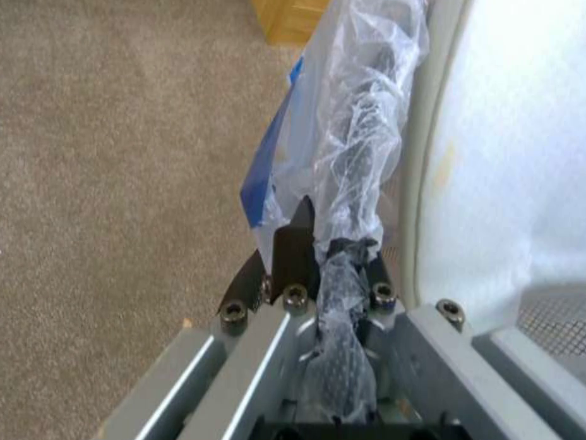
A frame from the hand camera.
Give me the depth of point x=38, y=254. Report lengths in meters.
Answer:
0.371 m.
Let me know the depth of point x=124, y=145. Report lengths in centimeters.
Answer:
46.6 cm.
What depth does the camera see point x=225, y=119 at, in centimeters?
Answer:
57.5 cm.
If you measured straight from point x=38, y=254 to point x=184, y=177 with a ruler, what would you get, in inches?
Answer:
8.0 in.
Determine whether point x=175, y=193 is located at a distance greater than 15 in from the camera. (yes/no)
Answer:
Yes.
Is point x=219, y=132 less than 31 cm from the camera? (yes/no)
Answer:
No.
